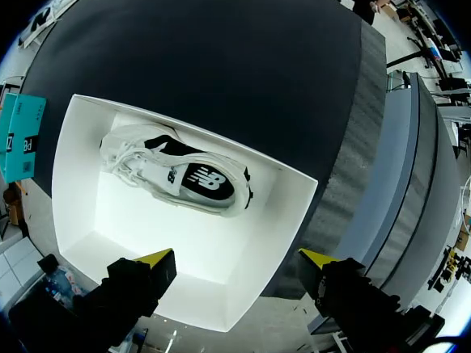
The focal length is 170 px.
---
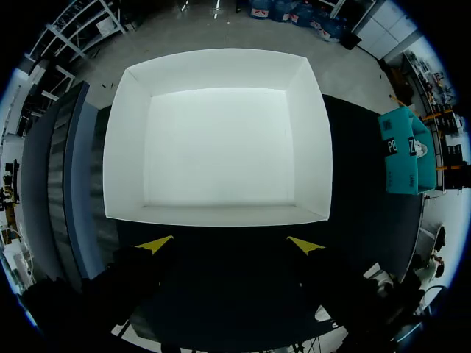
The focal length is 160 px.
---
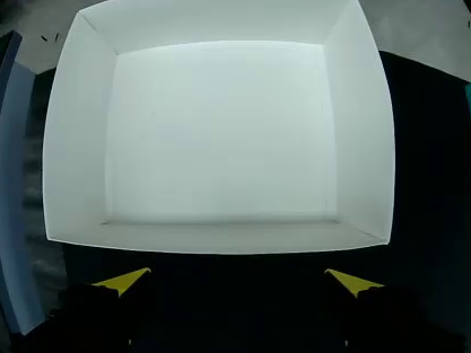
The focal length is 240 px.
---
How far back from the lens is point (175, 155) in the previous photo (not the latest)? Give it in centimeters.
34.4 centimeters
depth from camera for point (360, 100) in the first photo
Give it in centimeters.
31.3 centimeters
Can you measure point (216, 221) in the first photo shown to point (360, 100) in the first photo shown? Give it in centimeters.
45.3 centimeters
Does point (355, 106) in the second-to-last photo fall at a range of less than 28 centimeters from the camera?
No
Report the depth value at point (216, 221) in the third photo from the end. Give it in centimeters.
32.7 centimeters
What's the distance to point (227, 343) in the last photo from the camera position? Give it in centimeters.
33.8 centimeters
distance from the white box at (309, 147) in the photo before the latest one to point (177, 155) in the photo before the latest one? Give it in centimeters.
28.7 centimeters
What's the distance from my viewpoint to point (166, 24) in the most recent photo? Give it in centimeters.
29.8 centimeters
